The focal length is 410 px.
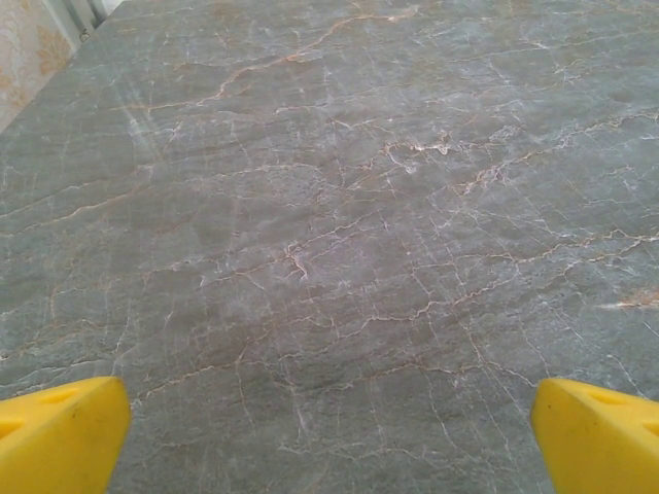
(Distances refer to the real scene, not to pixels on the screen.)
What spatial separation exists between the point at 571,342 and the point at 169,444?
0.527ft

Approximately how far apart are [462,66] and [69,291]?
280 mm

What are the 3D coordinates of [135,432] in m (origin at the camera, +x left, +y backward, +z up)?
(0.072, -0.153, -0.070)

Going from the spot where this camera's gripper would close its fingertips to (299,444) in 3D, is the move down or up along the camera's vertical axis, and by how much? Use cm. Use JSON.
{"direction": "down", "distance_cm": 3.6}

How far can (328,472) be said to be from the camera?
14.0 cm

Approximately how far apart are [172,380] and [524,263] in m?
0.161

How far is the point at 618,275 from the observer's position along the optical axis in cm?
17.6

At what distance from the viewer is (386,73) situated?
11.23 inches

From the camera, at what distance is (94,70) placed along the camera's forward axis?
1.059 feet

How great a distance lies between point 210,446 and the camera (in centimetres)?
14.8

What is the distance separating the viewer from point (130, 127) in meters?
0.272

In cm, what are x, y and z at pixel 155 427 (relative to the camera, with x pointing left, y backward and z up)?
(6.4, -15.3, -6.9)

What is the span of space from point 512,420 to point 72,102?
342 millimetres

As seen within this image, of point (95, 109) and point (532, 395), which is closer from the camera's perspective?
point (532, 395)

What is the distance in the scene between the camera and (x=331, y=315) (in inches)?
6.93

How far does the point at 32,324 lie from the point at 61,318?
0.013 meters

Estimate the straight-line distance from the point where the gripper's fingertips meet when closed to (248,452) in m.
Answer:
0.071

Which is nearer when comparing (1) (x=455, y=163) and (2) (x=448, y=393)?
(2) (x=448, y=393)

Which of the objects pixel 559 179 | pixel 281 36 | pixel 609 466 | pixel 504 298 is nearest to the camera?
pixel 609 466

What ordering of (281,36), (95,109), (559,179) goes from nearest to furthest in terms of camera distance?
(559,179) < (95,109) < (281,36)

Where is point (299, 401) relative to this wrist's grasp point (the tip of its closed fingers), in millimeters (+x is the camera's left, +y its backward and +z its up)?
(11, -61, -24)

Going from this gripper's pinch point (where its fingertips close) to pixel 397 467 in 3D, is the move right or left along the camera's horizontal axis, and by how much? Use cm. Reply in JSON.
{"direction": "right", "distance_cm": 2.4}

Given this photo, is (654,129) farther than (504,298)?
Yes

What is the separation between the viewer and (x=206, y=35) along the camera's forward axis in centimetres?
34.3

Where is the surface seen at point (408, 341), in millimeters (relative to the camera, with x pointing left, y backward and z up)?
(-34, -166, -38)

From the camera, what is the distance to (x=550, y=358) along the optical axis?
15.7 centimetres

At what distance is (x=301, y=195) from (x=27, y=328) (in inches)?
5.71
